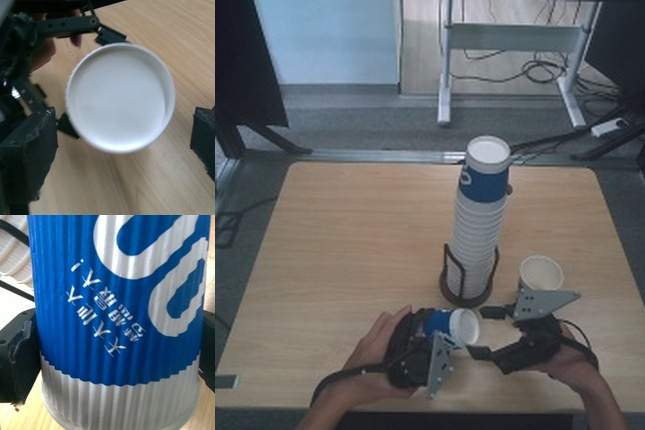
Say how far the surface at (53, 379) is from the blue ribbed paper cup at (116, 304).
41 millimetres
Give me the range from the camera to the surface at (143, 412).
68 millimetres
Compute the depth of the blue ribbed paper cup at (116, 304) in camera coordinates.
56 millimetres
